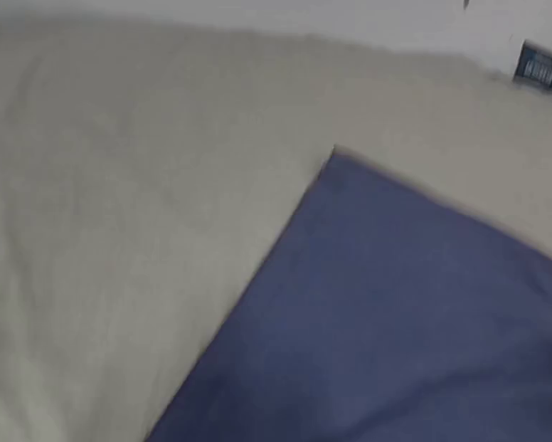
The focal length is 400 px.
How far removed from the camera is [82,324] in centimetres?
27.5

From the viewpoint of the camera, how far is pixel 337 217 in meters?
0.411

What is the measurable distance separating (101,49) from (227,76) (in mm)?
308

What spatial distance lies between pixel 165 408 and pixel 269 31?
100.3 cm

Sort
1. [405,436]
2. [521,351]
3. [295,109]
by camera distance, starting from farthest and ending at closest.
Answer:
[295,109] > [521,351] > [405,436]

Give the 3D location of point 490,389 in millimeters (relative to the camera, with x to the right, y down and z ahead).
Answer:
(186, 131, 293)

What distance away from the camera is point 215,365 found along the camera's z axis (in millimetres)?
272

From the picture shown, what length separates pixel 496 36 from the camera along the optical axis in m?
1.045

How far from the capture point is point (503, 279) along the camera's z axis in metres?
0.389

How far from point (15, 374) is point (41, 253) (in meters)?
0.124

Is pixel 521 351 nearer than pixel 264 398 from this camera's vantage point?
No

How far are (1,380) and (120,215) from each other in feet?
0.636

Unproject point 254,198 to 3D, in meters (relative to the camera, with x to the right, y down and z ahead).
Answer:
(-0.022, -0.023, 0.416)

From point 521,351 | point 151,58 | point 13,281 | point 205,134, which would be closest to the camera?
point 13,281

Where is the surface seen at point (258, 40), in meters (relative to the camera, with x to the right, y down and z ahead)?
(-0.023, -0.409, 0.872)

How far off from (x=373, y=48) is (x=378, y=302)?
82.5 cm

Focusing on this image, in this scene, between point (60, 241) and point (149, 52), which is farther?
point (149, 52)

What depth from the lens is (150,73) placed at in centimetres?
64.1

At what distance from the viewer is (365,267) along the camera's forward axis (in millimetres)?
366

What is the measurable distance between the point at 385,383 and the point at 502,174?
42.5 centimetres

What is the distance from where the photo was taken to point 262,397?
260 millimetres

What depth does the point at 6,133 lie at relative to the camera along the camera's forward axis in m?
0.455

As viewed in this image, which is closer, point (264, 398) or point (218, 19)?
point (264, 398)
